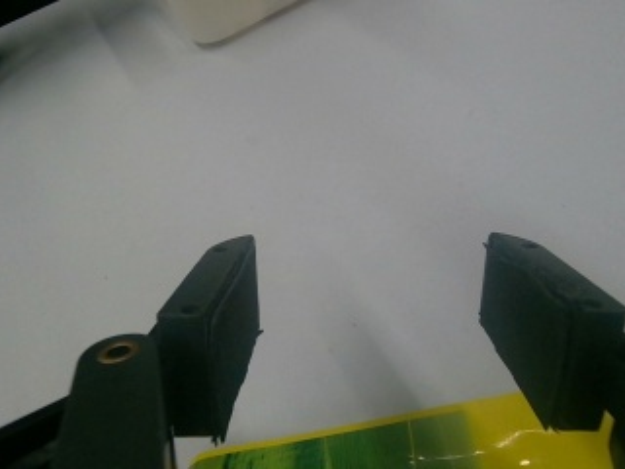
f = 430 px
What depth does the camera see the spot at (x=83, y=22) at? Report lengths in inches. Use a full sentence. Relative to the camera, the spot at (x=83, y=22) sits at a depth of 15.7 inches.
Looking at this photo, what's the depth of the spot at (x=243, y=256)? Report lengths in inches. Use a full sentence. The distance between the lens and the spot at (x=243, y=256) is 3.6 inches.
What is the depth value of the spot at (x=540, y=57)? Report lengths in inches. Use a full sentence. The distance from the camera to the spot at (x=540, y=57) is 9.0 inches.
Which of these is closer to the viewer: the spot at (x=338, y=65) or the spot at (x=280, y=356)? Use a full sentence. Of the spot at (x=280, y=356) and the spot at (x=338, y=65), the one nearer the lens is the spot at (x=280, y=356).
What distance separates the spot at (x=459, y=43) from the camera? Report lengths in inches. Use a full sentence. From the lens, the spot at (x=459, y=43) is about 10.0 inches away.
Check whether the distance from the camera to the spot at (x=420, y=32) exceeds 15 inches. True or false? False
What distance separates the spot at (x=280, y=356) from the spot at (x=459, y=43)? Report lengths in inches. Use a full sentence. In the real scene, the spot at (x=280, y=356) and the spot at (x=459, y=43) are separated by 8.4 inches, point to point.
